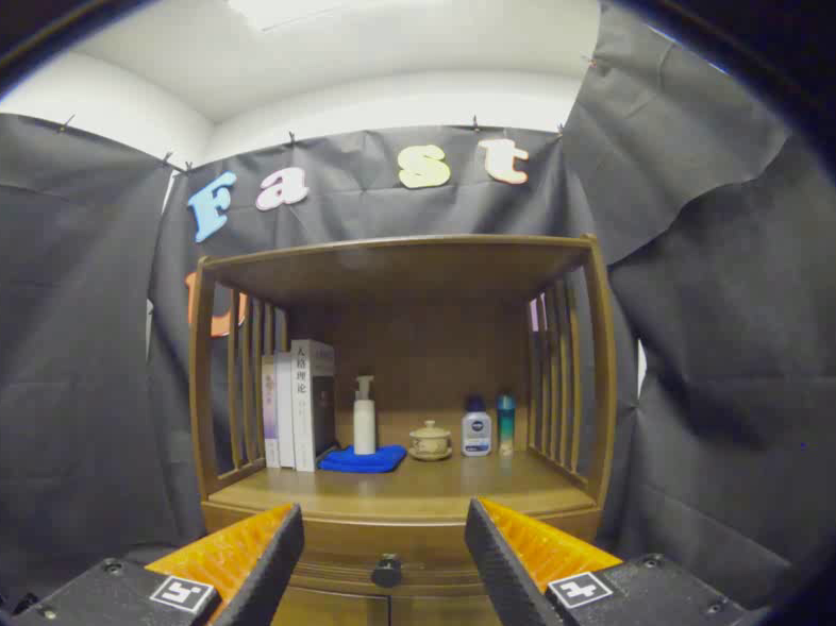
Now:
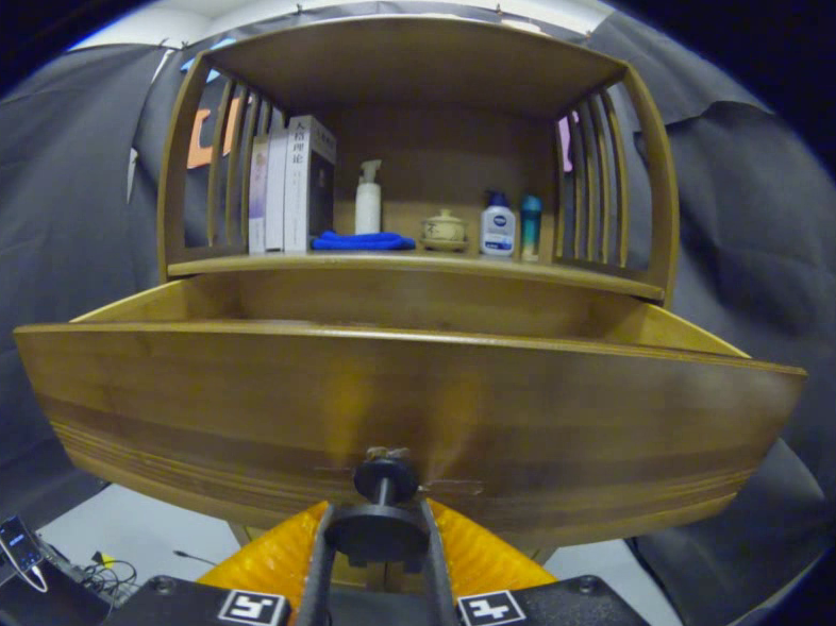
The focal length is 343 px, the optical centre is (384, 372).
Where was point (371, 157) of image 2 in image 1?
[365, 371]
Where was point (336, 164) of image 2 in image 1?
[335, 375]
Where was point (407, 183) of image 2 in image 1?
[398, 384]
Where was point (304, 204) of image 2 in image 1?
[310, 431]
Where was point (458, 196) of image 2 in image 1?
[441, 401]
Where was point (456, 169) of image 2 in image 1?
[439, 375]
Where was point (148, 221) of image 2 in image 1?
[168, 384]
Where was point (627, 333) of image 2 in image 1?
hidden
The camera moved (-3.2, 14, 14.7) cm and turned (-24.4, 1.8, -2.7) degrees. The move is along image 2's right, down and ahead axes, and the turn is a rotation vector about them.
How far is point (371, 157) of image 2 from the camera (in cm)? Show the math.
Same point in image 1: (365, 371)
Lens distortion: too large to triangulate
Depth ≈ 50.8 cm
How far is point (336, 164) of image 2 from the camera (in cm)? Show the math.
Same point in image 1: (335, 375)
Lens distortion: too large to triangulate
Depth ≈ 51.8 cm
